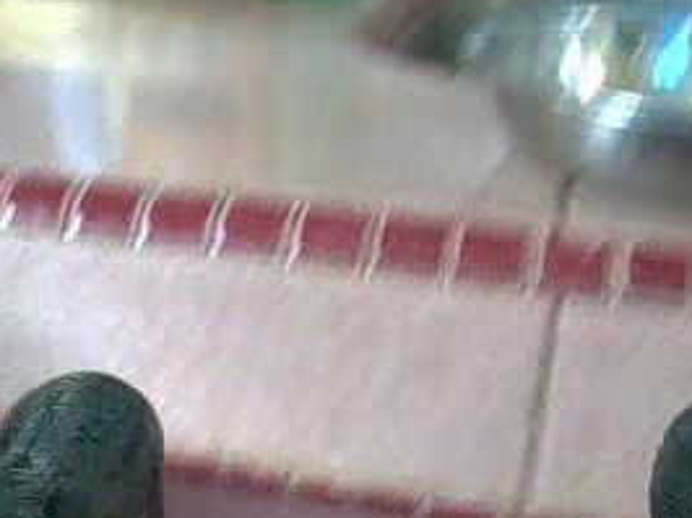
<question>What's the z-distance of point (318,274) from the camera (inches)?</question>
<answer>10.0 in from the camera.</answer>
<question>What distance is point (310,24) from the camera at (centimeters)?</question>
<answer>Point (310,24) sits about 47.9 cm away.</answer>
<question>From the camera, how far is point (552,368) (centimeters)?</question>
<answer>25.0 cm.</answer>
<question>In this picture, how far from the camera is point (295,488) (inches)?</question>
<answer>I'd estimate 11.2 in.</answer>
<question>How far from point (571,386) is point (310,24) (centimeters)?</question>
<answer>Straight line: 27.3 cm.</answer>
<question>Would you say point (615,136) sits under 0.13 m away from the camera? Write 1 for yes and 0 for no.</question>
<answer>0</answer>
